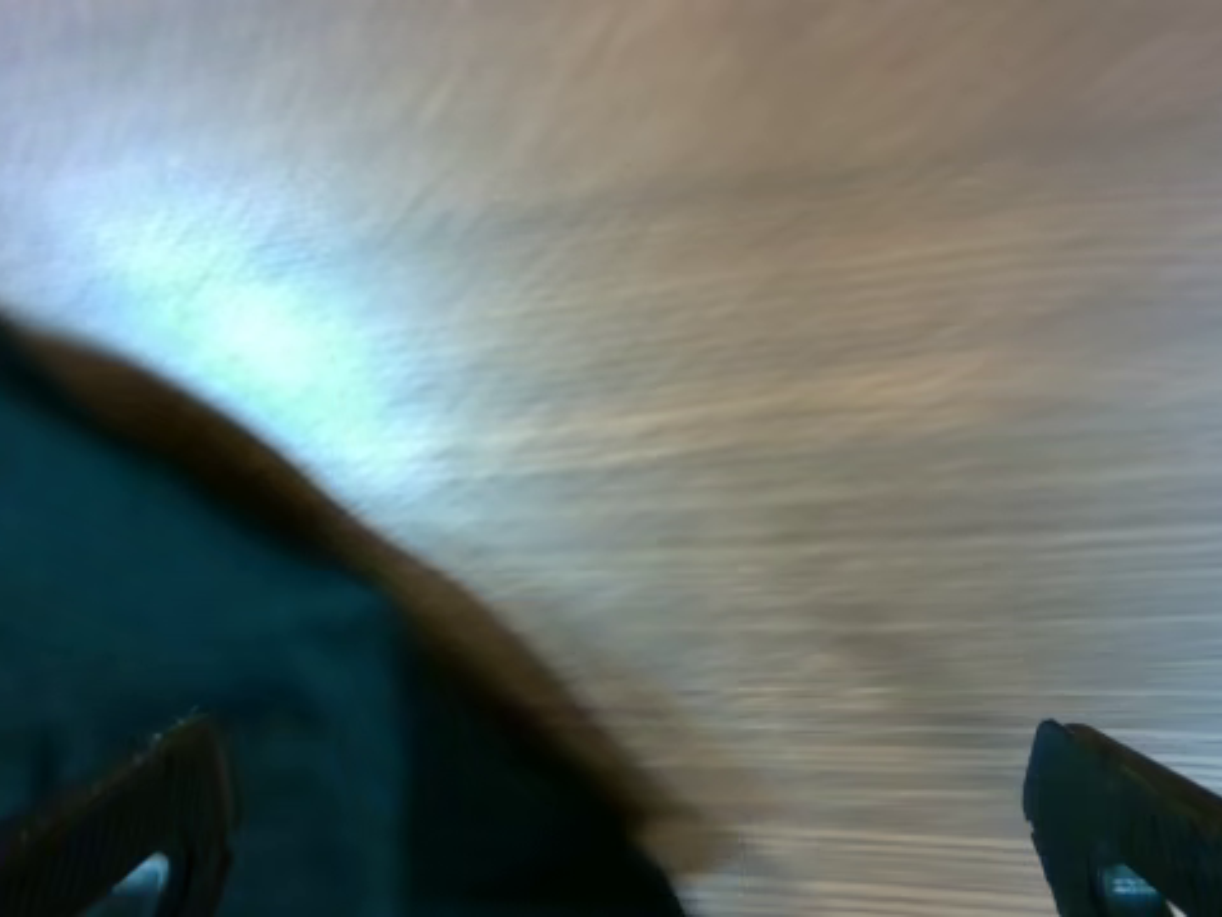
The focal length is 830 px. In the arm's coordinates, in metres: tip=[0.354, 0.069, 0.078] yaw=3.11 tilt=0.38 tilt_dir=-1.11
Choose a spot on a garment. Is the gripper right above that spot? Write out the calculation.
Garment: at (77, 610)
Spot straight below the gripper: (730, 570)
Gap right in the image ≈ -0.177 m
Gap up in the image ≈ -0.020 m
Image right, in the arm's axes = (cos(yaw), sin(yaw)) = (cos(3.11), sin(3.11)) = (-1.000, 0.032)
Image up, in the arm's axes = (-sin(yaw), cos(yaw)) = (-0.032, -1.000)
Move = gap right × image right + gap up × image up = -0.177 × (-1.000, 0.032) + (-0.020) × (-0.032, -1.000) = (0.178, 0.014) m
New position = tip + move = (0.354, 0.069) + (0.178, 0.014) = (0.532, 0.083) m
Length of the move = √(0.178² + 0.014²) = 0.179 m
Lined up (within 0.02 m)? 0.179 ≥ 0.02, so no
